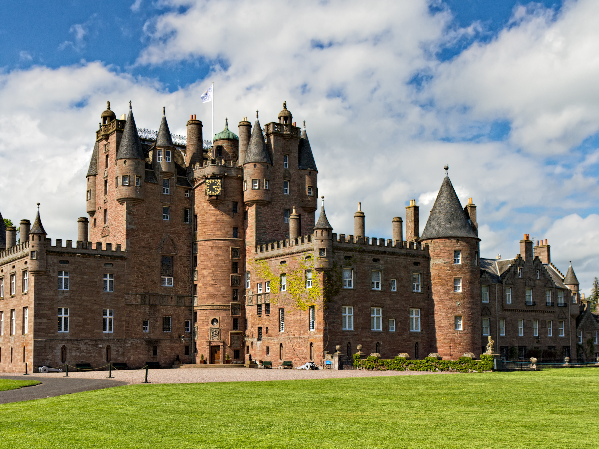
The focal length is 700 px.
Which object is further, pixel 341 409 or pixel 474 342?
pixel 474 342

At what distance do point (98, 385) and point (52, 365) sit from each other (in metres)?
23.1

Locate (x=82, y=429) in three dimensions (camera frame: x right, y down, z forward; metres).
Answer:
(-5.44, 5.14, 17.36)

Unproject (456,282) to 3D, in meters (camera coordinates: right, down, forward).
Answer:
(12.61, 4.69, 56.46)

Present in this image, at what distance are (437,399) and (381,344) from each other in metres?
29.8

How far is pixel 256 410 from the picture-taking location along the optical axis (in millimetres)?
21229

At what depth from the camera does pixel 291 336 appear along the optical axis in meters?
54.4

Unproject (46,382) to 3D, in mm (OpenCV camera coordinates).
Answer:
(-12961, 8091, 35579)

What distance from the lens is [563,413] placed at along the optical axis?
2107 cm

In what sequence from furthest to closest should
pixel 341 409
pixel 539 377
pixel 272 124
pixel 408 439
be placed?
pixel 272 124 → pixel 539 377 → pixel 341 409 → pixel 408 439

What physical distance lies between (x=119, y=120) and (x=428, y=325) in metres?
31.7

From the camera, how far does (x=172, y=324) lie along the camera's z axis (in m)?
59.9

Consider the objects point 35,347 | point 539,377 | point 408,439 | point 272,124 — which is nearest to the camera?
point 408,439

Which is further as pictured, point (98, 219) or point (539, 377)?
point (98, 219)

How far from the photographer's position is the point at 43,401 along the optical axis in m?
23.9

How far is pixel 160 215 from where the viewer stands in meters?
60.4

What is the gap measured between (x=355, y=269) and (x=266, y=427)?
36865mm

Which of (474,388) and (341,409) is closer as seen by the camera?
(341,409)

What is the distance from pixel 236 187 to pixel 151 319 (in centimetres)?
1342

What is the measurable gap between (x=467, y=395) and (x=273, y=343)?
101 feet

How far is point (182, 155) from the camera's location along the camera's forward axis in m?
65.4

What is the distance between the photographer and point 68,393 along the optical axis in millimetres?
27631

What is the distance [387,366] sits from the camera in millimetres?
46304
